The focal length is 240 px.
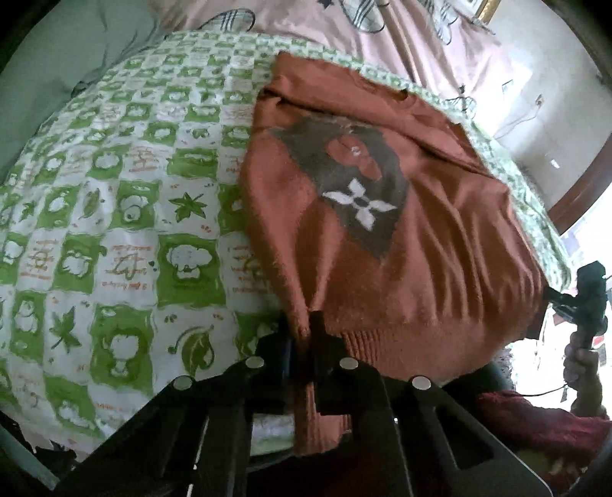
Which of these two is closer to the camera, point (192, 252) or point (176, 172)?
point (192, 252)

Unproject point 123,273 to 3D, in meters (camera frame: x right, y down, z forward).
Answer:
(-0.102, 0.010, 0.107)

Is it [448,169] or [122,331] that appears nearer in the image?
[122,331]

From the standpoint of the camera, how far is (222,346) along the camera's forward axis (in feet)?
0.354

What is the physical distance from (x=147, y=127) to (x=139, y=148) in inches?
1.52

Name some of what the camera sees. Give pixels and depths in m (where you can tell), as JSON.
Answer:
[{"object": "small rust-orange sweater", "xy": [383, 214], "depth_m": 0.187}, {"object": "dark red cloth", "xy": [536, 424]}, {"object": "green-and-white checked blanket", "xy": [115, 214], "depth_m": 0.121}]

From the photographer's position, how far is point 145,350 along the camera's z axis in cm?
9.3

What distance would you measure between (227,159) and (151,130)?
9.4 cm

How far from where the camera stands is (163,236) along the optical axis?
12.6 cm

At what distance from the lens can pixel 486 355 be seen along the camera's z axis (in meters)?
0.151

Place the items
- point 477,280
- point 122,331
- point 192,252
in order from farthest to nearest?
point 477,280 > point 192,252 > point 122,331

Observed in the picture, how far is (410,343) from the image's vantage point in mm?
137

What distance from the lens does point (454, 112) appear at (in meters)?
0.549

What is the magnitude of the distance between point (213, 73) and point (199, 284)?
1.069 feet

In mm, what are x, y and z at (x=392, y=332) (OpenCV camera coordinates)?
(58, 49, 138)

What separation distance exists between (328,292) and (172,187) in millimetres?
129

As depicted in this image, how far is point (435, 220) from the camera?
8.50 inches

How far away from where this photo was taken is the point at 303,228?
0.151 meters
